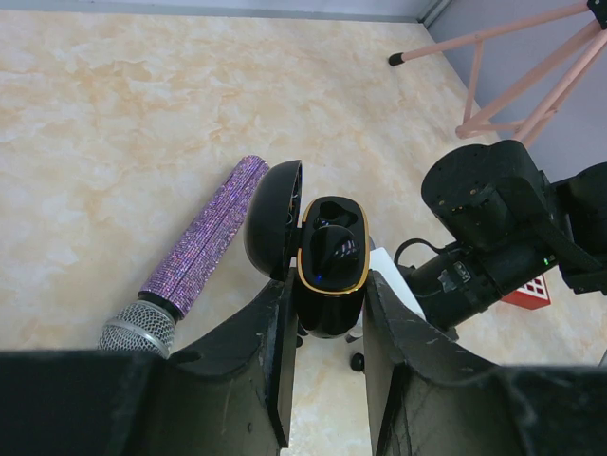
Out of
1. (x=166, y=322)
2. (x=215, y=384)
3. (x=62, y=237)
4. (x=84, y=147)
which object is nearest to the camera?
(x=215, y=384)

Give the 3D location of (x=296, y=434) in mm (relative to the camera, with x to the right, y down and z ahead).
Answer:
(-6, 182, 360)

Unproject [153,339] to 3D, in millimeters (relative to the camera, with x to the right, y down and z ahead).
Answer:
(-105, 78, 293)

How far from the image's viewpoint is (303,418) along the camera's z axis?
0.369 metres

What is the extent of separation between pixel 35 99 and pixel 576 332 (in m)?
0.783

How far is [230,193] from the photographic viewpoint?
394mm

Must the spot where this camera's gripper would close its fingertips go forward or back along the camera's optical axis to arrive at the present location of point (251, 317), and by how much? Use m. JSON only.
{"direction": "back", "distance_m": 0.051}

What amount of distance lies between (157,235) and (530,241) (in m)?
0.311

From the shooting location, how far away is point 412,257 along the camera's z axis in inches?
20.72

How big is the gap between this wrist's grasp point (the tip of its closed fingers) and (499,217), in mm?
172

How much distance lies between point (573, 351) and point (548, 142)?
0.409 m

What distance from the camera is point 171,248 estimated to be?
13.91 inches

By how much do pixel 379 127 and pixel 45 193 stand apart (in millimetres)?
438

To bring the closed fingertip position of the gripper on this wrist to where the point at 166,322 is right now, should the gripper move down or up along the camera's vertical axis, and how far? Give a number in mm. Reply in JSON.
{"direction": "down", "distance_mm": 51}

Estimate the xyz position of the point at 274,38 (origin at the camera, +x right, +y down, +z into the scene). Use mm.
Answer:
(-40, -270, 585)

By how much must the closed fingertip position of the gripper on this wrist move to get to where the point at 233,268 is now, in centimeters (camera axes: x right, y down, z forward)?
(-7.6, 2.0, 25.3)

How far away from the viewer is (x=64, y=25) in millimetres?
430

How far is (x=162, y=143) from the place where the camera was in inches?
16.71

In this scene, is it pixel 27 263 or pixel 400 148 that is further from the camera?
pixel 400 148

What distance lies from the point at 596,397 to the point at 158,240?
380 mm

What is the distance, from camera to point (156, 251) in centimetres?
37.3

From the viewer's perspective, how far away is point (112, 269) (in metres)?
0.349

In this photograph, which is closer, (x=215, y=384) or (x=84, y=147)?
(x=215, y=384)

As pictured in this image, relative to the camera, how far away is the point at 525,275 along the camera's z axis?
11.70 inches

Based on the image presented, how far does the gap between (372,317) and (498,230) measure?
8.28 inches

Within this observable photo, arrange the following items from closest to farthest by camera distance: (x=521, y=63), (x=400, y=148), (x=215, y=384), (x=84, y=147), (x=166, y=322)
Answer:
(x=215, y=384)
(x=166, y=322)
(x=84, y=147)
(x=400, y=148)
(x=521, y=63)

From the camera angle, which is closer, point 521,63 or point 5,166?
point 5,166
